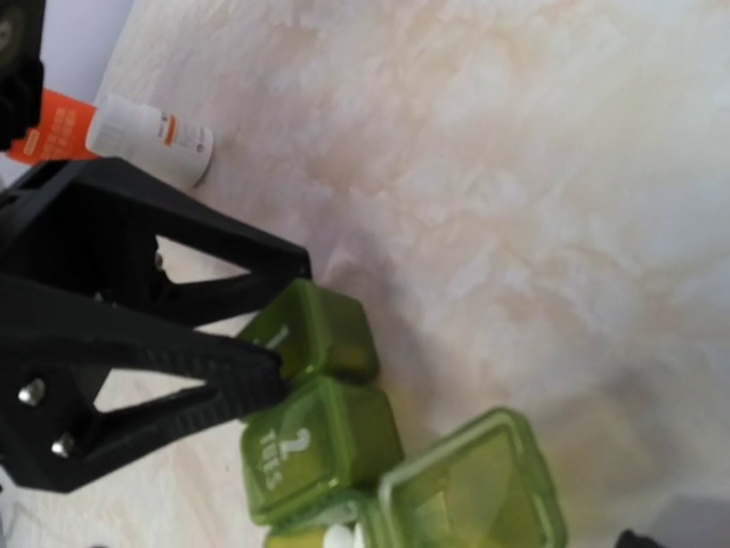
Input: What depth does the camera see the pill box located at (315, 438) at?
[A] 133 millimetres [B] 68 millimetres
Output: A
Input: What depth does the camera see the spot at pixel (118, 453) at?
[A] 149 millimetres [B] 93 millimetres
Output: A
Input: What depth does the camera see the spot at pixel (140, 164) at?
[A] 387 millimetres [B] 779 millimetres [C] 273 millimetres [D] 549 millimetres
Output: C
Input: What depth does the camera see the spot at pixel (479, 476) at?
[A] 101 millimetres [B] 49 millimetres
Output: A
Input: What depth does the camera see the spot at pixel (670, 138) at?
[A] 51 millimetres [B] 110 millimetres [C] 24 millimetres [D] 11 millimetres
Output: B
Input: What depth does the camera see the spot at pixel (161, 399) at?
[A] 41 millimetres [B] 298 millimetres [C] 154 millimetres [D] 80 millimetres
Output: C
